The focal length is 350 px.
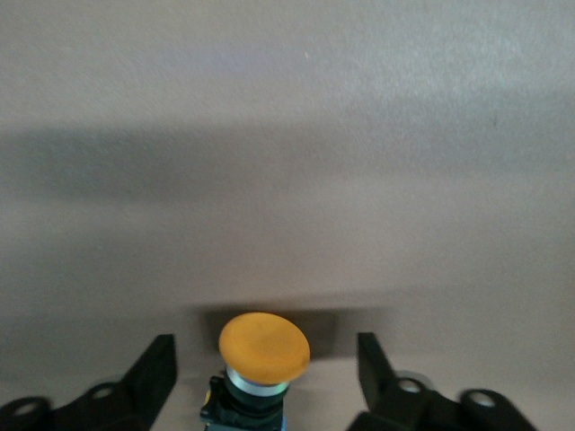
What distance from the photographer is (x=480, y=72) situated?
0.133 m

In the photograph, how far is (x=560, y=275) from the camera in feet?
0.511

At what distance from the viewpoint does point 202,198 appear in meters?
0.147

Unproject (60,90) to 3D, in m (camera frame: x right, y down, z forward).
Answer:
(-0.090, -0.050, 0.135)

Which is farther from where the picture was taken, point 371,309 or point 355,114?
point 371,309

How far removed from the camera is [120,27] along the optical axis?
0.424 ft

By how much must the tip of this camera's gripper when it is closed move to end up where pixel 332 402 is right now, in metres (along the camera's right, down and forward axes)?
(0.033, 0.035, 0.012)

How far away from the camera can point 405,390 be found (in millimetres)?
105

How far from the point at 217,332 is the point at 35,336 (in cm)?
8.8

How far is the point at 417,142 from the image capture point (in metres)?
0.140

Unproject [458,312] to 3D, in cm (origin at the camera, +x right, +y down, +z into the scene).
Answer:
(7.9, 4.4, 16.1)

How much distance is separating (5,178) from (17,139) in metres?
0.018

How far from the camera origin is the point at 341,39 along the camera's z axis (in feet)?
0.426

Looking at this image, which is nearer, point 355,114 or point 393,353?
point 355,114

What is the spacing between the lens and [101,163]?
143 millimetres

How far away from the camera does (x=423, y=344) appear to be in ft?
0.544

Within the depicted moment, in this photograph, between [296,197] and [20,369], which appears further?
[20,369]

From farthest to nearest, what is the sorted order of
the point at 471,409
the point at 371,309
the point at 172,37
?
the point at 371,309 → the point at 172,37 → the point at 471,409

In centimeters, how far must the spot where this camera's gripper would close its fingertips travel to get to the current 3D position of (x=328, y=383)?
3.9

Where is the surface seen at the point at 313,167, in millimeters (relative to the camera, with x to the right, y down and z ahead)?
(10, -20, 143)

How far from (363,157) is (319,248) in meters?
0.043

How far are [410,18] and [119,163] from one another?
0.418 feet

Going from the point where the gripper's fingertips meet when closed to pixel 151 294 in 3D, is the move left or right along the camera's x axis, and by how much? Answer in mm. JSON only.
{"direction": "left", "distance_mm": 53}

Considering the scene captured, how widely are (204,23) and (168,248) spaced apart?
0.302 ft

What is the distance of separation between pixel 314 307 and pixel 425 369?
0.213ft

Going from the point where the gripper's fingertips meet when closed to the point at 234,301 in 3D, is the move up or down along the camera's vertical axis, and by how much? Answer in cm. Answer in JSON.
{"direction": "up", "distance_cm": 2.1}

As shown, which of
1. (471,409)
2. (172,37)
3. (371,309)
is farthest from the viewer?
(371,309)
